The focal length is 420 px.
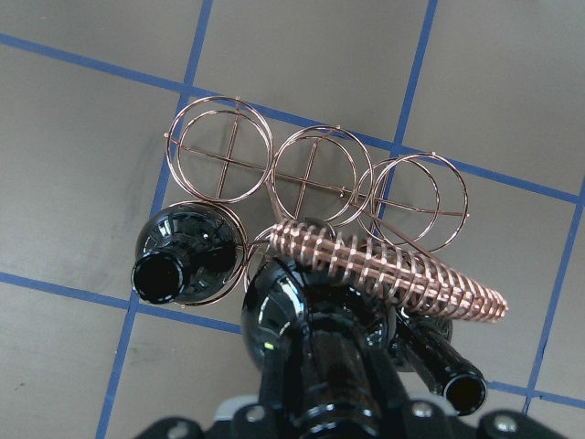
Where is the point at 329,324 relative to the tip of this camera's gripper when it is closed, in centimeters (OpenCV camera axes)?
(0.1, -1.8, 0.5)

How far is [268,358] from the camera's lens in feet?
0.490

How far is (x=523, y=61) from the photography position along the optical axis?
1.567 ft

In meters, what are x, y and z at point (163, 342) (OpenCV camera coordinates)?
(-0.147, 0.137, 0.461)

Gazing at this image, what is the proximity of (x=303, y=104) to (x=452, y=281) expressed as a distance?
1.119 ft

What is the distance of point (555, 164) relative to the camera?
0.490 metres

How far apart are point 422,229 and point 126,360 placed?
358 millimetres

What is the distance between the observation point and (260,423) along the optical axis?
108 mm

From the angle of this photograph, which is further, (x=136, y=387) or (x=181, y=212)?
(x=136, y=387)

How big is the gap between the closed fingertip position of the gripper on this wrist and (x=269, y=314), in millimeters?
40

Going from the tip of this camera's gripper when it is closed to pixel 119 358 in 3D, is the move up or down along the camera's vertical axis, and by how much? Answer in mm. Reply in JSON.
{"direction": "down", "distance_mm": 94}

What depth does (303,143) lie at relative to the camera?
45.9 cm

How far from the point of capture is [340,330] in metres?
0.160

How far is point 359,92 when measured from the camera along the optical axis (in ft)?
1.515

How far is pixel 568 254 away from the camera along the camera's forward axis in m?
0.500

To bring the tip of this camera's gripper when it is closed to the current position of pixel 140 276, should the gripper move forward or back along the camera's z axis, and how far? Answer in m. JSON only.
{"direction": "forward", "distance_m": 0.046}

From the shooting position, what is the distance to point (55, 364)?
1.480ft

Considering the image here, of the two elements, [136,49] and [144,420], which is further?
[144,420]

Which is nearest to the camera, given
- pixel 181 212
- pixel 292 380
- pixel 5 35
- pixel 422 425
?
pixel 422 425

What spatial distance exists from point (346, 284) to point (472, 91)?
38.3 cm

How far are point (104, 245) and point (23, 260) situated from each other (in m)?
0.084

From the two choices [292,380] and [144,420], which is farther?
[144,420]

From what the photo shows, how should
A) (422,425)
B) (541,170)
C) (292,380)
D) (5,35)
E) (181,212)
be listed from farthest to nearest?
(541,170) → (5,35) → (181,212) → (292,380) → (422,425)

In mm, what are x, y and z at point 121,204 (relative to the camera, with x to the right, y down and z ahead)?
(-187, -13, 446)

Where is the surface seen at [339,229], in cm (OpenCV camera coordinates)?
(4.6, 1.3, 47.0)

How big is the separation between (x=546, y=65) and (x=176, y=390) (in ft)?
1.818

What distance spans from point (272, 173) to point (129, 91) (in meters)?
0.171
